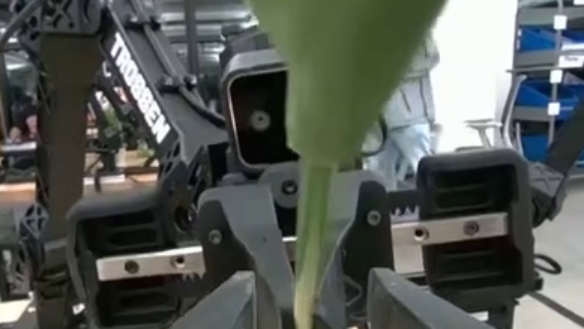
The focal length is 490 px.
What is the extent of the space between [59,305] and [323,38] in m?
0.569

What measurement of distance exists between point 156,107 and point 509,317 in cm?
55.6

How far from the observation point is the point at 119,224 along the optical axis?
0.204 m

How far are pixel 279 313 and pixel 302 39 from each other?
0.279 ft

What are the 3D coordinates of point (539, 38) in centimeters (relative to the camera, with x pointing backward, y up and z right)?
(-441.7, 108.9, 215.4)

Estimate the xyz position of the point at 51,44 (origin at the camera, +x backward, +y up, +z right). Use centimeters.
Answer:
(-42.0, 10.3, -20.8)

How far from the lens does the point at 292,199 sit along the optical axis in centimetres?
20.0

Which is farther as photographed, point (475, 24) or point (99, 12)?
point (475, 24)

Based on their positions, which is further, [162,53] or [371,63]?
[162,53]

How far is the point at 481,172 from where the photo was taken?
0.655 ft

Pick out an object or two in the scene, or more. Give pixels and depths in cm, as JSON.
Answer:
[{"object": "broad leaf", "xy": [344, 23], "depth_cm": 7.2}]

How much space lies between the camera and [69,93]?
0.455 meters

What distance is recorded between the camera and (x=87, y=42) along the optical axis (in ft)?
1.426

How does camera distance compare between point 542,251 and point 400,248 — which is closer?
point 400,248

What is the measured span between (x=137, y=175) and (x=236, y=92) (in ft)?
5.506

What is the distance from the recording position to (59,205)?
0.506m

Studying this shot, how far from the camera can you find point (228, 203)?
183mm

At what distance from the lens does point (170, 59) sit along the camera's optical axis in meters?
0.378
